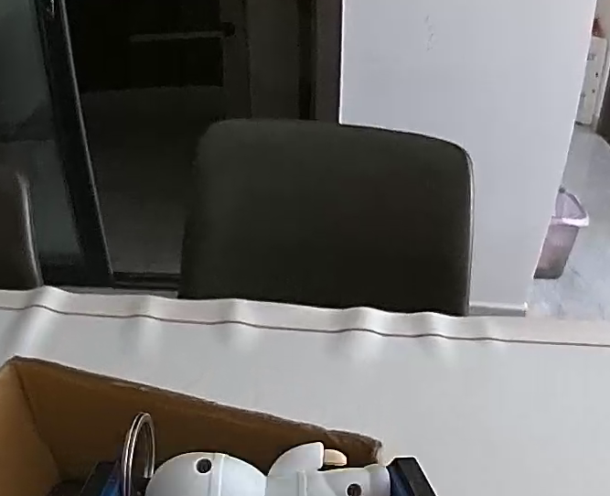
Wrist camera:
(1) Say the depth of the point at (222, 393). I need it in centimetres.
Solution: 49.9 centimetres.
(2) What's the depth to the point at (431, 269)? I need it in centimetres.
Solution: 73.3 centimetres.
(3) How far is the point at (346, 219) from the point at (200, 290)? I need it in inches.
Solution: 8.8 inches.
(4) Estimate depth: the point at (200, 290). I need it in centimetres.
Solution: 77.3 centimetres.
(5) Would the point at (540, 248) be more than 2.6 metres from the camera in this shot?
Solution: No.
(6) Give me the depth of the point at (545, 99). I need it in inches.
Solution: 51.1 inches.
